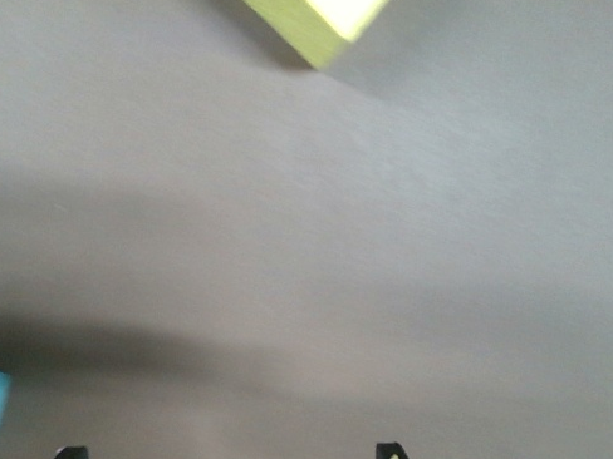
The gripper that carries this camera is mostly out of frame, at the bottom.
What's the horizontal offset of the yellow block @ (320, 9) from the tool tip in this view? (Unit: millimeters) 32 mm to the right
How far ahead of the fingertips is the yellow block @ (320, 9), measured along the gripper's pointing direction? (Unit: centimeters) 3.8 cm
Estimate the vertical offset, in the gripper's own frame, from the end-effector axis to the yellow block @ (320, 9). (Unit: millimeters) 157 mm up
